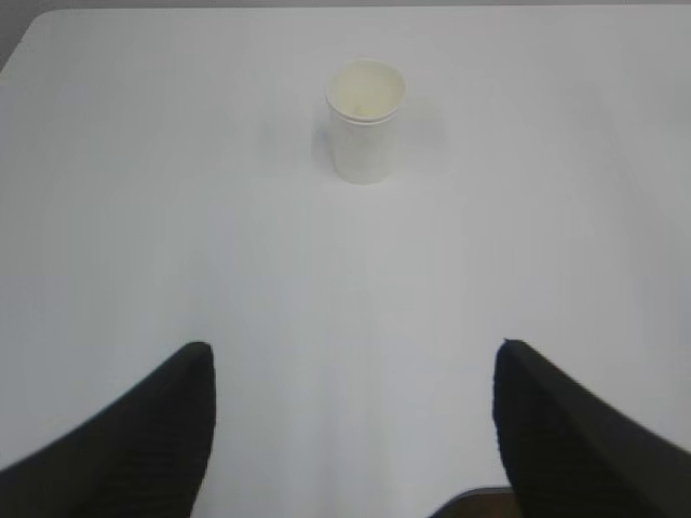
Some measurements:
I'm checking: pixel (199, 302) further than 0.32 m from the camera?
Yes.
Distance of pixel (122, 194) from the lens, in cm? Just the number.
47.4
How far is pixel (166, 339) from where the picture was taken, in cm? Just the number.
38.9
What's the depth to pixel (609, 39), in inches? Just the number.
24.5
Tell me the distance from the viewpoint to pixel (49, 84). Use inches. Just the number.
22.4
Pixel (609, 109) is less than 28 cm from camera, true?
No.
